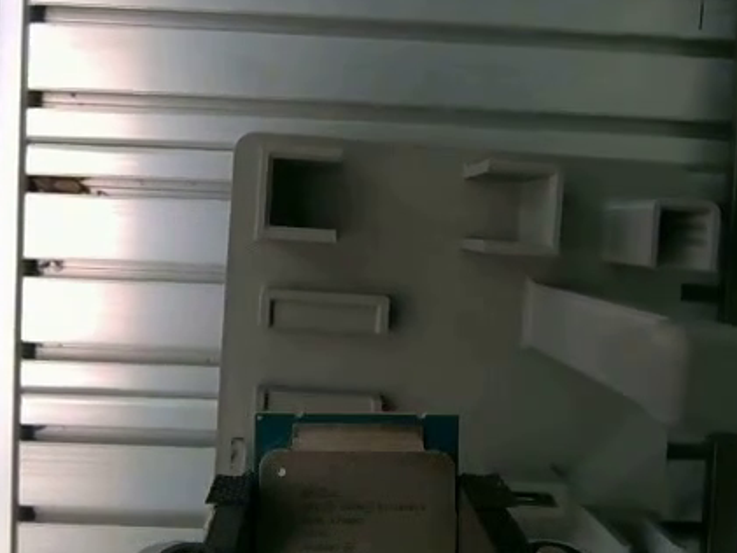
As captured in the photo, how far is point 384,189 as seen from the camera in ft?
1.056

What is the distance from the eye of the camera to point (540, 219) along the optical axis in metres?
0.304

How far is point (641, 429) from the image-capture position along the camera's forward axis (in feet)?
1.144

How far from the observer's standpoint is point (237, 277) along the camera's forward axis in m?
0.318

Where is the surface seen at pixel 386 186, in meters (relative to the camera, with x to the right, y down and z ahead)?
(0.008, -0.042, 0.322)

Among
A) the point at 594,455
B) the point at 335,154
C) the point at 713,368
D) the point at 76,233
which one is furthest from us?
the point at 594,455

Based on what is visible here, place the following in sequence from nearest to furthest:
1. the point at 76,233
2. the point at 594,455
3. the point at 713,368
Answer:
1. the point at 713,368
2. the point at 76,233
3. the point at 594,455

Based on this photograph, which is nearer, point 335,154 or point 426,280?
point 335,154

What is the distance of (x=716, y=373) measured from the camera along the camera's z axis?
0.199 metres

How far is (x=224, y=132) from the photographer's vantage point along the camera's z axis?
31.8 centimetres

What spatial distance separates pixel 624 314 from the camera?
0.238 m

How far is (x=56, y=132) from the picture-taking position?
0.310 metres

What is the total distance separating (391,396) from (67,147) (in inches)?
7.55

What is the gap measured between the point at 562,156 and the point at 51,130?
24.0 cm

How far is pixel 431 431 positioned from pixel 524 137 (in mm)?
211

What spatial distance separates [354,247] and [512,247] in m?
0.073

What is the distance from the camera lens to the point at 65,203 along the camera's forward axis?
313mm

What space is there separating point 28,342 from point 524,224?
0.239 m

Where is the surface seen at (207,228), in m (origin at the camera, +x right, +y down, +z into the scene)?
(-0.076, -0.023, 0.321)

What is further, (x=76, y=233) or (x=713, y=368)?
(x=76, y=233)

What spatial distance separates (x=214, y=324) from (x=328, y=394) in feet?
0.206

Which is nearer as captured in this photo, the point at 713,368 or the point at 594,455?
the point at 713,368

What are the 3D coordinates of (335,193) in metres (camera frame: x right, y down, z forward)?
(-0.016, -0.039, 0.319)
